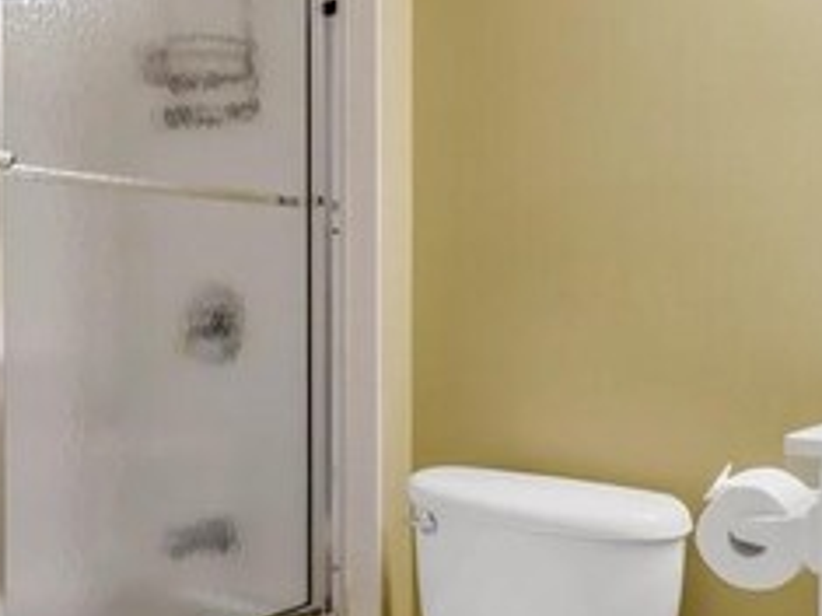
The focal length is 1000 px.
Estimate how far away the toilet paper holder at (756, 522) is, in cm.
113.7
